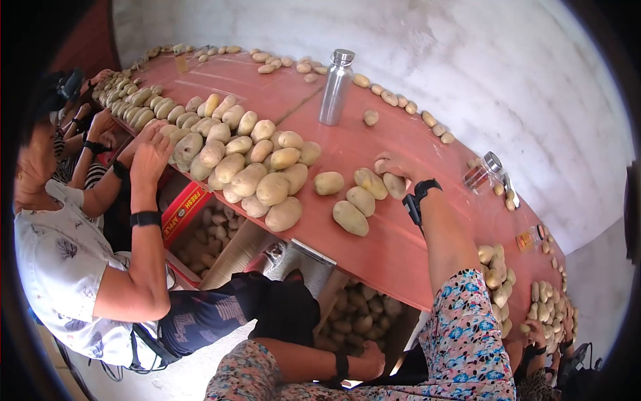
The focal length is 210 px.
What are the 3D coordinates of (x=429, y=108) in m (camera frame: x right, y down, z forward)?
(0.450, -0.466, 0.750)

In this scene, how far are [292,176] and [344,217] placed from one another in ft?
0.46

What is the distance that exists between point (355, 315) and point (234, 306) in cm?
44.6

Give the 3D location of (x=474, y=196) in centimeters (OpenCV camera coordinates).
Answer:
(55.0, -6.2, 62.9)

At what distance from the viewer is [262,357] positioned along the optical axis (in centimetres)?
23.7

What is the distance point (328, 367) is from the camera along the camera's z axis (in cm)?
27.6

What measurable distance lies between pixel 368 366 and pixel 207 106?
0.76m

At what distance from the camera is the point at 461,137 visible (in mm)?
762

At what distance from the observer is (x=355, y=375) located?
284 millimetres

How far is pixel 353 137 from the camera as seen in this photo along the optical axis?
621 mm

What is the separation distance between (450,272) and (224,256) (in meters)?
0.55

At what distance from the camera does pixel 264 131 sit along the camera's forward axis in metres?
0.45

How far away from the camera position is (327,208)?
485 millimetres

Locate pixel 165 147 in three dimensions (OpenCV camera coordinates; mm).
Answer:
(-310, -125, 285)

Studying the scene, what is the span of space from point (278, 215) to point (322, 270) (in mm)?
480

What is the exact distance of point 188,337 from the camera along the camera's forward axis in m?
0.32

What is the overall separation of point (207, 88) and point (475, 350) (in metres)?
1.07

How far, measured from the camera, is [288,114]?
613 mm
